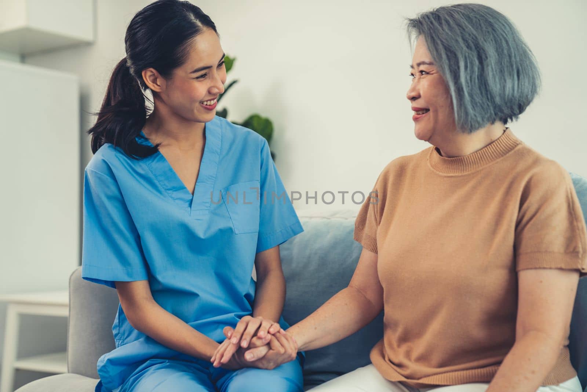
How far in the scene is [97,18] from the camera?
3.26 metres

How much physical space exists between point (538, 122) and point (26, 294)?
229 cm

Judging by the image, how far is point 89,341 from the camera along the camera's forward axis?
4.64 feet

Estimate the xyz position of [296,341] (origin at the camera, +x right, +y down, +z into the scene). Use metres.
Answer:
(0.01, 0.29, 1.08)

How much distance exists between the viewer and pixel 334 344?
51.3 inches

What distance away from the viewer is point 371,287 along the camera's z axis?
1.16 meters

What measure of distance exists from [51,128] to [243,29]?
120 cm

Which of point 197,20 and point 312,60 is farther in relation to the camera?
point 312,60

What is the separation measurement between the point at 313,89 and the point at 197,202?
1.54 metres

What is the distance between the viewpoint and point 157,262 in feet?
3.74

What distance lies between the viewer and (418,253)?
1005 millimetres

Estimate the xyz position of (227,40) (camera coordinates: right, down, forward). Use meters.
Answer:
(-0.35, -0.83, 2.87)

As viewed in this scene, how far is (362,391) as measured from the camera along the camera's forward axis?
101 cm

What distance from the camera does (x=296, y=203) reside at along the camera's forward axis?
2.71m

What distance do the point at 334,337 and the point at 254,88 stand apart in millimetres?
1899

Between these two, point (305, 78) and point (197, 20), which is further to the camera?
point (305, 78)

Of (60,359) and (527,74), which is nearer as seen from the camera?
(527,74)

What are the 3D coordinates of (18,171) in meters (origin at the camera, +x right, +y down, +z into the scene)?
(-1.44, -0.13, 2.80)

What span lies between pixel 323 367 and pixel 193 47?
81cm

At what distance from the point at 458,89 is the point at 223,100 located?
2074 millimetres

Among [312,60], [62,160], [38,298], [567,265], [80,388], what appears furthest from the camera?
[62,160]

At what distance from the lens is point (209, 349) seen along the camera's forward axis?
43.0 inches

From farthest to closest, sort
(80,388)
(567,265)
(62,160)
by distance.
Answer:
1. (62,160)
2. (80,388)
3. (567,265)
